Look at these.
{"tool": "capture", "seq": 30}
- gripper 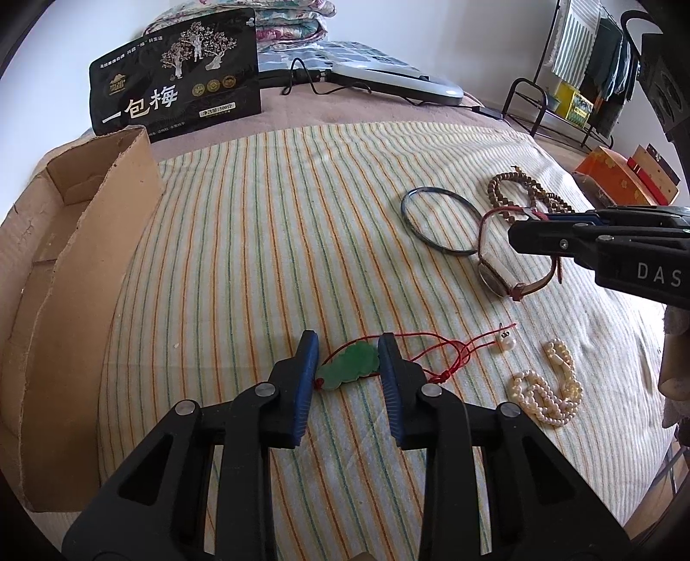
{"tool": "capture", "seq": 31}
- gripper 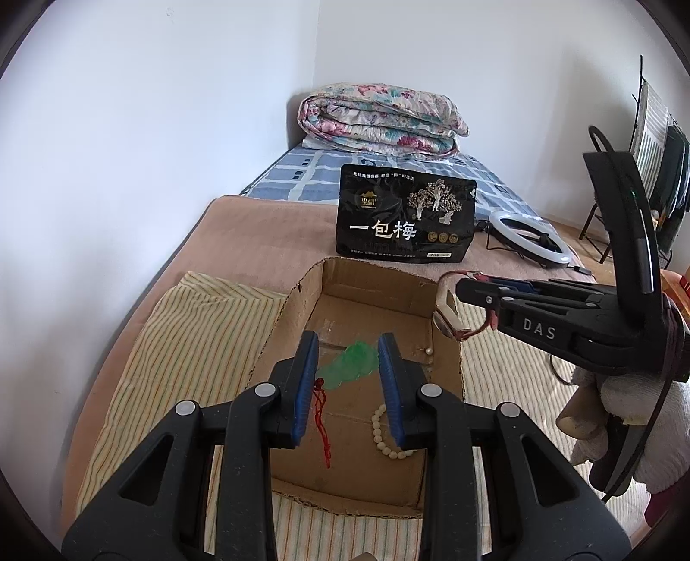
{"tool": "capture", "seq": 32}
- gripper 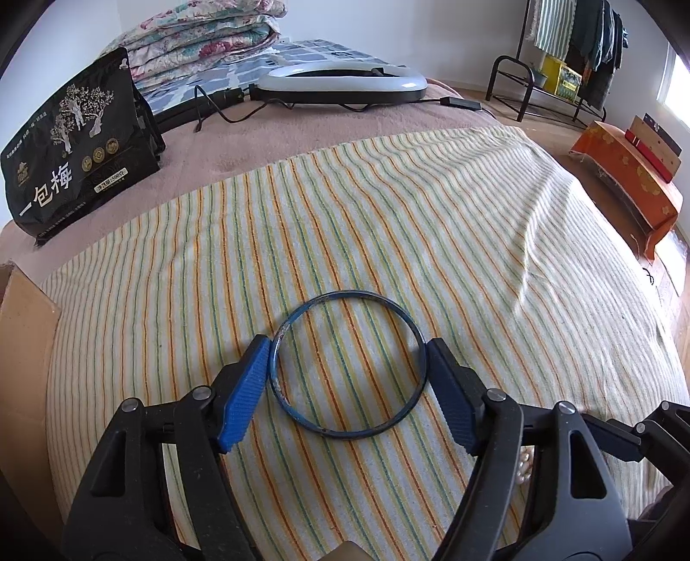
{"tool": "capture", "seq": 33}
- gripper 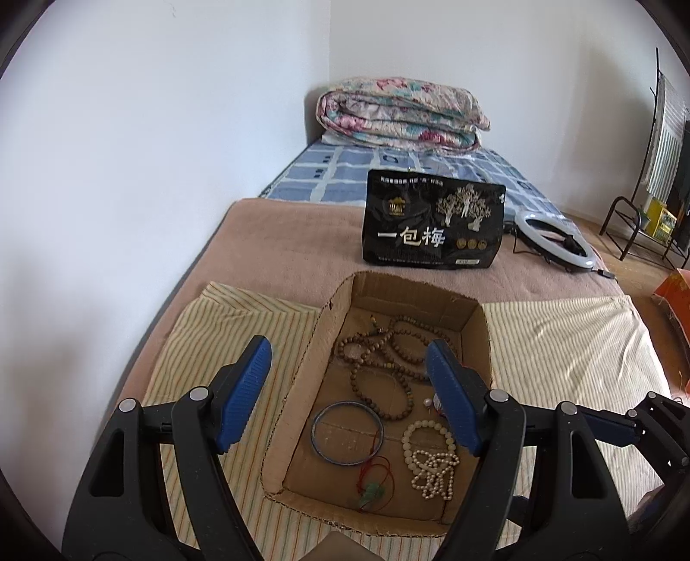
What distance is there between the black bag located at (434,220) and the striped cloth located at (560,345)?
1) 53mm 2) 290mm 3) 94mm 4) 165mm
2

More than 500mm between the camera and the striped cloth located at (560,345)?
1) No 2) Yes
1

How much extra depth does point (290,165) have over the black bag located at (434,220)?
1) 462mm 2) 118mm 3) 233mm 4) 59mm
1

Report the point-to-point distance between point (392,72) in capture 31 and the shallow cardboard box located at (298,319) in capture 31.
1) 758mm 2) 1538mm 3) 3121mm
2

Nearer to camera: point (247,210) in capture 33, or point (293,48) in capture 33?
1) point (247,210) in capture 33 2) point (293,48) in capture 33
1

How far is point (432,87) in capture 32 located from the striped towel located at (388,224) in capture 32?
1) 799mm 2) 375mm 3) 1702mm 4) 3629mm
2

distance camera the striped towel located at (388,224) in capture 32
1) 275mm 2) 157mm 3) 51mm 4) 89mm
2

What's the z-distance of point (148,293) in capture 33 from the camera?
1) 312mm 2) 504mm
1

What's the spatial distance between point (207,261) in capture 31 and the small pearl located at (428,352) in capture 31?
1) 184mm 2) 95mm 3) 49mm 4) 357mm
4

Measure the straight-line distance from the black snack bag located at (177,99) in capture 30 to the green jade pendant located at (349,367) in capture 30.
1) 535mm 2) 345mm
2

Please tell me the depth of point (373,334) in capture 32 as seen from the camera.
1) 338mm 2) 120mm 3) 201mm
2

